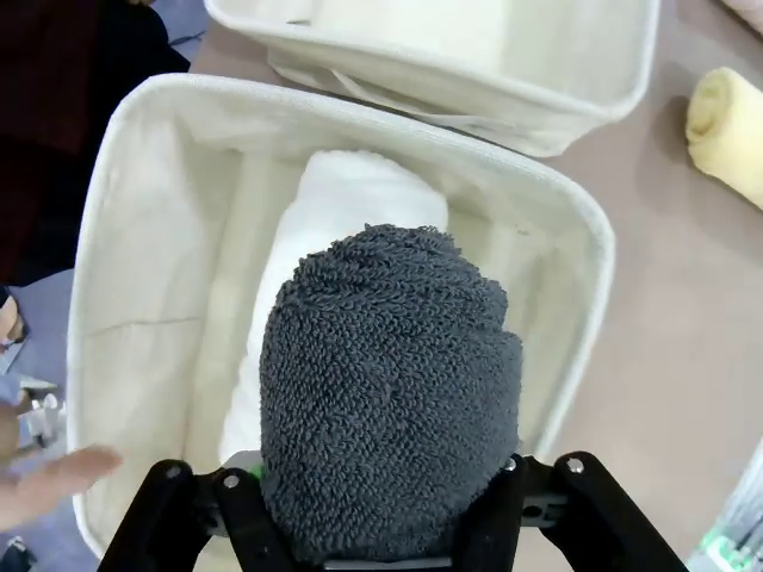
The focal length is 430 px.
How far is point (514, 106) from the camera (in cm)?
18.3
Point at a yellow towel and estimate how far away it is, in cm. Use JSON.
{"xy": [724, 125], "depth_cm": 20.0}
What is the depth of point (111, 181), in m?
0.164
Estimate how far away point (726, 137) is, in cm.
20.4
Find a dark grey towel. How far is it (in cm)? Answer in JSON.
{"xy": [390, 364], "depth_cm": 9.3}
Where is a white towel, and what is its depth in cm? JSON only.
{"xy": [351, 191], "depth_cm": 21.5}
